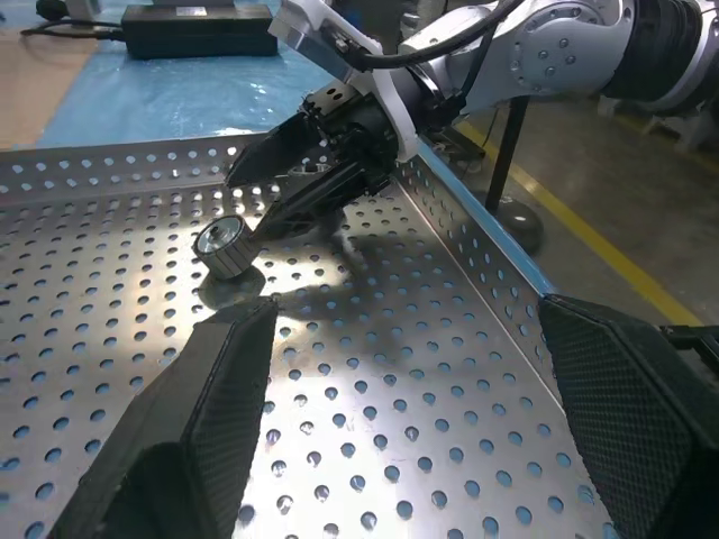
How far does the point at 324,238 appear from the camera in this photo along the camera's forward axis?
298 millimetres

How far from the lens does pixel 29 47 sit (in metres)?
0.593

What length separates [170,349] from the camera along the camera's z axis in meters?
0.223

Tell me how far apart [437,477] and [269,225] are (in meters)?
0.164

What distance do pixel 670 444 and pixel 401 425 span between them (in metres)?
0.143

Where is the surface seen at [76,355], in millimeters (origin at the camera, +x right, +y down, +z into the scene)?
(-139, 40, 215)

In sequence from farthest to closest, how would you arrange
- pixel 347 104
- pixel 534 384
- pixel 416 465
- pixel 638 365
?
pixel 347 104
pixel 534 384
pixel 416 465
pixel 638 365

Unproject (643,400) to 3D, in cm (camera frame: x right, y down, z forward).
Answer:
(4.4, 2.0, 6.7)

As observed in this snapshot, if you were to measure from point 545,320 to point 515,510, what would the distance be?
0.110 m

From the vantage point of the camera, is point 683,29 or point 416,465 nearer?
point 416,465

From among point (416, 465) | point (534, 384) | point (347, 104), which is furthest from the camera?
point (347, 104)

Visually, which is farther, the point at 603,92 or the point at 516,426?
the point at 603,92

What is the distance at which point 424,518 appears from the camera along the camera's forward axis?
0.166 metres

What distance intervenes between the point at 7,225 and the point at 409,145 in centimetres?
27.0

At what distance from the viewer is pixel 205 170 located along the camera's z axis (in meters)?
0.336

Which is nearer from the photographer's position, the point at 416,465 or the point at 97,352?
the point at 416,465

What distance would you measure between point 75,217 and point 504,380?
0.964 feet

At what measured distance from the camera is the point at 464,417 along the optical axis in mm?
200

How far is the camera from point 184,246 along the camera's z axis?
0.283 meters

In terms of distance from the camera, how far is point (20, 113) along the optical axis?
43.1cm

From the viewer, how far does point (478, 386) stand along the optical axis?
213 mm

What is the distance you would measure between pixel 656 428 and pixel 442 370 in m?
0.159

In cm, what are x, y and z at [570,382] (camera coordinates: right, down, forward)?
(4.3, 2.2, 8.9)
